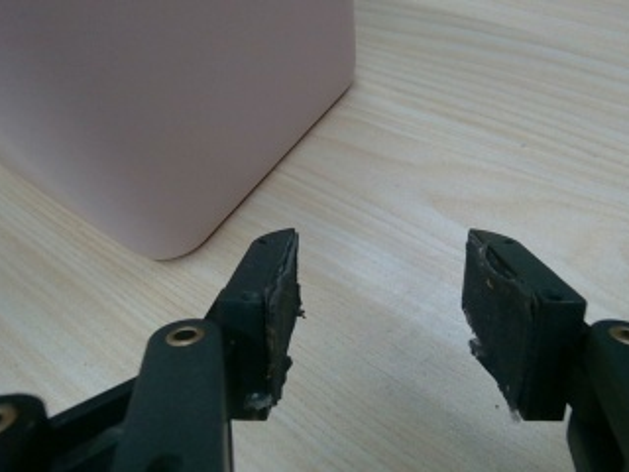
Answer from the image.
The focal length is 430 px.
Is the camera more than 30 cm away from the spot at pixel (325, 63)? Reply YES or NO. NO
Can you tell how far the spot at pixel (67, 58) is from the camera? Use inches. 4.3 in
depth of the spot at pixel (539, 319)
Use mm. 68 mm
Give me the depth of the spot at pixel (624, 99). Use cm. 19.4 cm
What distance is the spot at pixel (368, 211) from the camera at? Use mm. 180 mm
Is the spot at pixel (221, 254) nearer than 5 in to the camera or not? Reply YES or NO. NO
